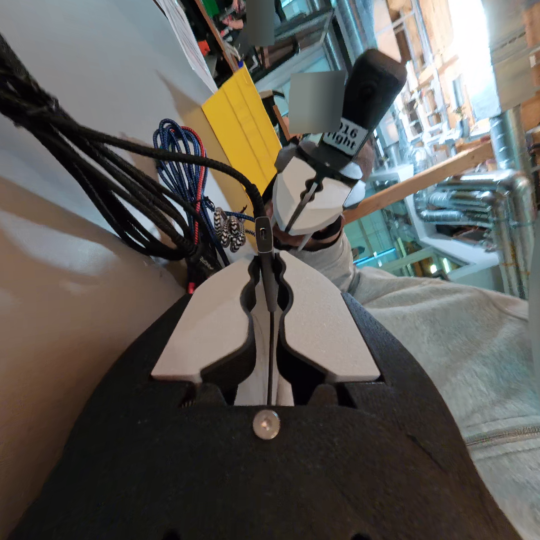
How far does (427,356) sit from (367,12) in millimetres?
5416

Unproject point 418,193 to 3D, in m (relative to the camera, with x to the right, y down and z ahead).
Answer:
(2.380, -1.229, 3.621)

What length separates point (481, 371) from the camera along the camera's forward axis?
0.24 metres

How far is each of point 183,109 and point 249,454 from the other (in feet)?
1.33

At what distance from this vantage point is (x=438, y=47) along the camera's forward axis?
315.2cm

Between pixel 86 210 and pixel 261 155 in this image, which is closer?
pixel 86 210

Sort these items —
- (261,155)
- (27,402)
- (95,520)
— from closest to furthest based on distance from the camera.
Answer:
(95,520) → (27,402) → (261,155)

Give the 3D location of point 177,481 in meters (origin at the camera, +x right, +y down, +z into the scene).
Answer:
(-0.017, 0.039, 0.042)

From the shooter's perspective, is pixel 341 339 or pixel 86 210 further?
pixel 86 210

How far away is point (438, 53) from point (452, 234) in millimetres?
2607

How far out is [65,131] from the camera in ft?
0.30

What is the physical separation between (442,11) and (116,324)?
497.6cm

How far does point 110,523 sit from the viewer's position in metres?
0.04

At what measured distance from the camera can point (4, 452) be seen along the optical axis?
0.06 m

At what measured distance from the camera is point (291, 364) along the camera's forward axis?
7.1 cm

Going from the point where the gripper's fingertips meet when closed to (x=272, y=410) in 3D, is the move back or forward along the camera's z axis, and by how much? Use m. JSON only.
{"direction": "back", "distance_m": 0.091}

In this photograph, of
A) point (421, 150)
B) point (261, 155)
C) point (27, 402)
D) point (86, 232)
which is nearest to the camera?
point (27, 402)

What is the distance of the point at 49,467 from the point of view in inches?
2.81

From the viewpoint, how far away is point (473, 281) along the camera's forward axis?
108.39 inches

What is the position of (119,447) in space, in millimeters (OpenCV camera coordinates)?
(-31, 37, 47)

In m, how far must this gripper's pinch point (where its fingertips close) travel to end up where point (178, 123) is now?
0.25

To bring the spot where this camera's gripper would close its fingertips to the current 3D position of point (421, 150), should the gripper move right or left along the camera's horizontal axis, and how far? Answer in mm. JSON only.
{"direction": "right", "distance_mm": 2296}

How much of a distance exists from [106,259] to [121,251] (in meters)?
0.01

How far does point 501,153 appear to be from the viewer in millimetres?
2144

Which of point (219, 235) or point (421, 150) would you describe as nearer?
point (219, 235)

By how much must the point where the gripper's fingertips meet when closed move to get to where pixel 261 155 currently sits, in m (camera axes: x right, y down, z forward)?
(-0.015, -0.207, 0.283)

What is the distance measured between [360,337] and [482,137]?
3839 millimetres
